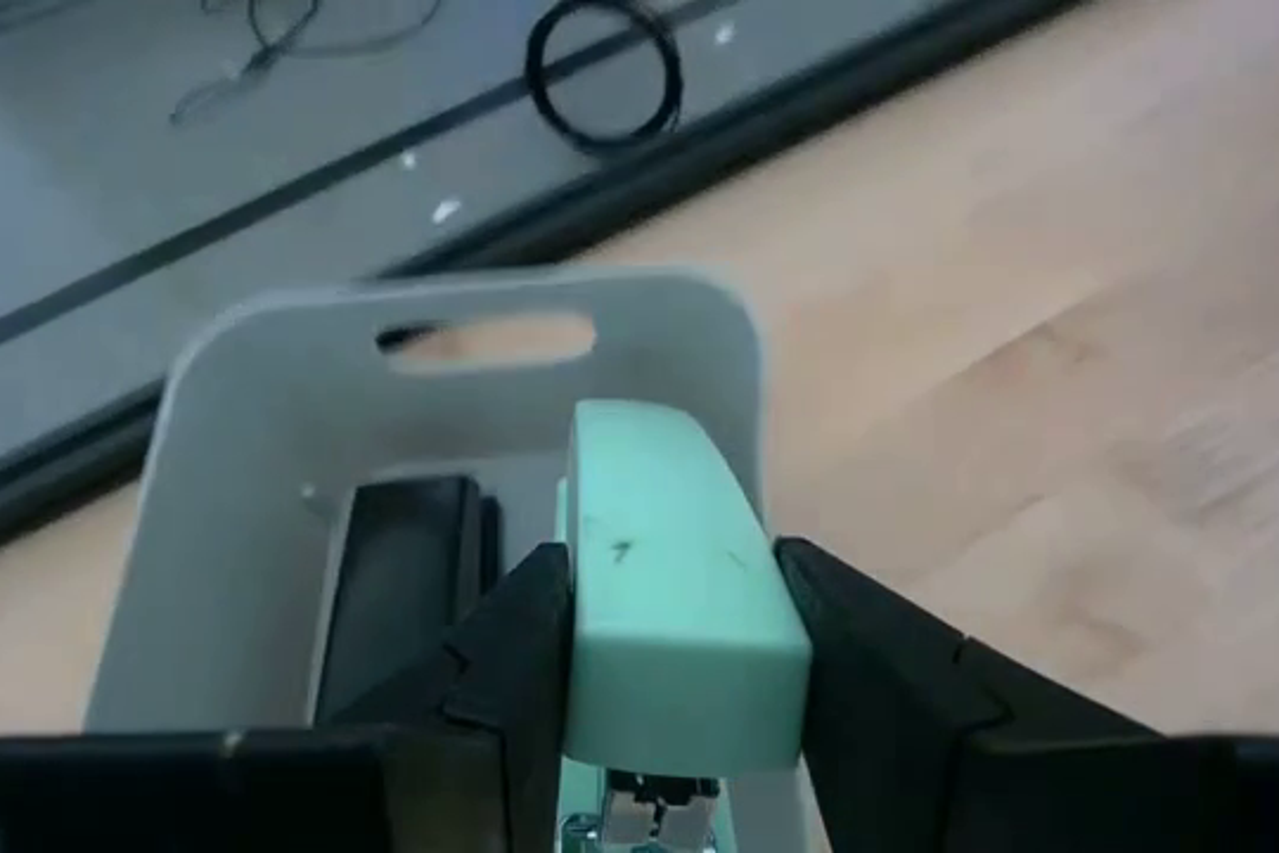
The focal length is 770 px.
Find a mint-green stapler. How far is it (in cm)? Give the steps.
Pixel: (662, 581)
Edges: (575, 627), (802, 625)
Size in the image = √((802 − 575)² + (627 − 625)²) = 227 px
Physical size ≈ 2.7 cm
Depth = focal length × physical size / size in the image = 770 × 2.7 / 227 = 9.2 cm
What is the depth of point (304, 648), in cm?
19.5
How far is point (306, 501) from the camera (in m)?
0.201
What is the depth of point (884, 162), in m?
0.299
